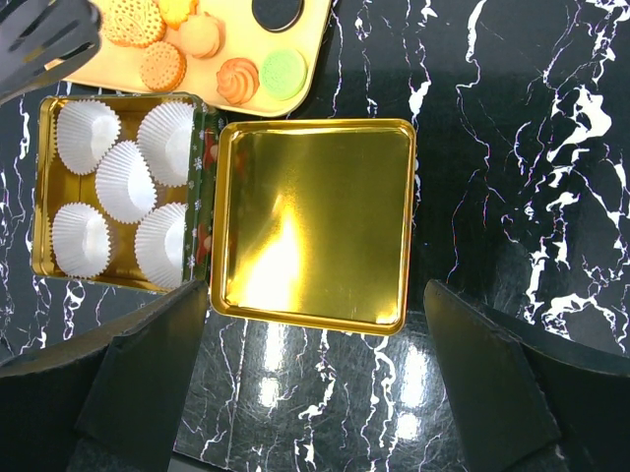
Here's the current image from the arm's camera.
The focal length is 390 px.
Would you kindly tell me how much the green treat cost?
I'm sorry, but I can't tell its price from a photo.
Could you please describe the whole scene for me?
A black surface with white marble-like veins holds a shiny, empty gold tray, next to a gold-lined box containing white paper cups. At the top left, a light orange tray carries orange treats and a green one, with a grey forked object nearby. Two dark gripper fingers reach in from the bottom of the view.
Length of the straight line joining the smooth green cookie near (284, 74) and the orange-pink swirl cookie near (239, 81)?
approx. 4.1 cm
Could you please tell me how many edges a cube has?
Twelve edges.
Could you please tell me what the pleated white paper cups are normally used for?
They are normally used to hold individual baked goods or sweets.
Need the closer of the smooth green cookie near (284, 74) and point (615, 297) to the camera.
point (615, 297)
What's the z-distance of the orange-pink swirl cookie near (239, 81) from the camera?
approx. 34.0 cm
